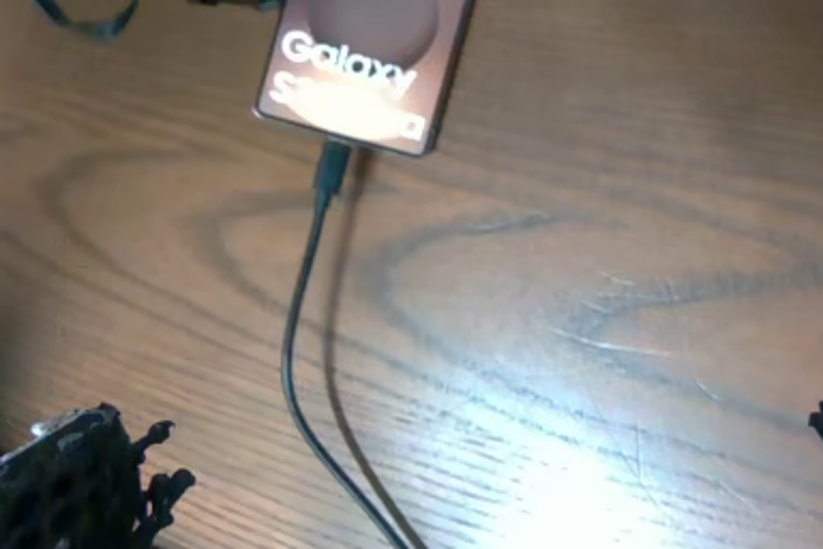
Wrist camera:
Operator: what sideways move puts the gripper in line with the phone?
Robot: 3.9 centimetres to the left, roughly.
Operator: Homework: in the wrist camera image, how far above or below the gripper axis is the phone?
Robot: Just 1.4 centimetres up.
Operator: How far should I advance the hand so its fingertips are level with the phone?
Robot: 23.4 centimetres forward.
